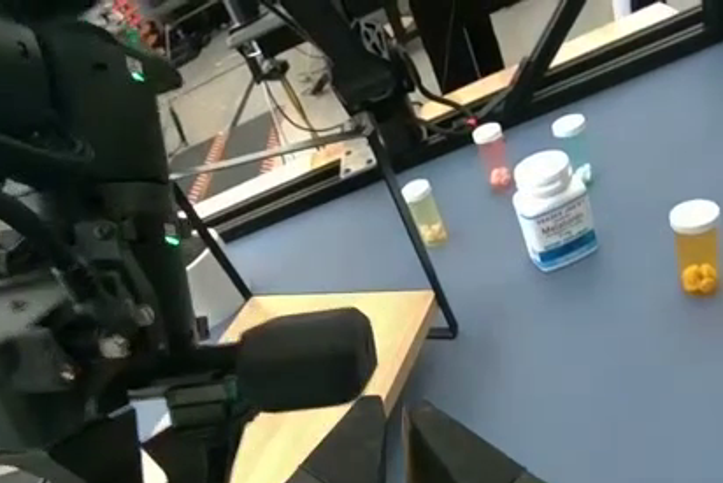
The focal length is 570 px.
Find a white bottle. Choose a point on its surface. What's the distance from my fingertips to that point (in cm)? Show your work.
Where the fingertips would meet: pixel (394, 420), depth: about 11.0 cm
White bottle: pixel (550, 201), depth: about 41.7 cm
Forward = object depth - fingertip depth = 41.7 - 11.0 = 30.7 cm
Right of the fingertips: about 14.3 cm
Down from the fingertips: about -10.7 cm
Total distance = sqrt(forward^2 + right^2 + down^2) = sqrt(30.7^2 + 14.3^2 + (-10.7)^2) = 35.5 cm
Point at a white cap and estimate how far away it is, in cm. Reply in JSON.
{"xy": [694, 216], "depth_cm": 34.2}
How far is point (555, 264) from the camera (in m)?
0.452
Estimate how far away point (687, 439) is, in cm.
31.2
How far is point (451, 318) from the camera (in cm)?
44.4
